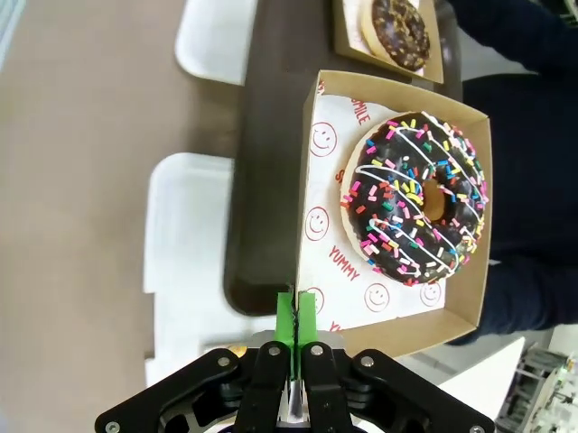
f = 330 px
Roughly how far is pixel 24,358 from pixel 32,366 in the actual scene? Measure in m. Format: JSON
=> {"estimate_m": 0.017}
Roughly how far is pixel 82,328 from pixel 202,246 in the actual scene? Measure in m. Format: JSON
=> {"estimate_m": 0.208}
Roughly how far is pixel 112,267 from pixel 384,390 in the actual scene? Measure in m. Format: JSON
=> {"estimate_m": 0.394}
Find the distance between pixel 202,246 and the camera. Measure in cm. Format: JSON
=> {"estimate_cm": 43.4}
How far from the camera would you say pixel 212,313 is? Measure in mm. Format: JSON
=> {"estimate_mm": 449}
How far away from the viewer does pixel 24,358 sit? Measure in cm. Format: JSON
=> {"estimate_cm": 32.0}
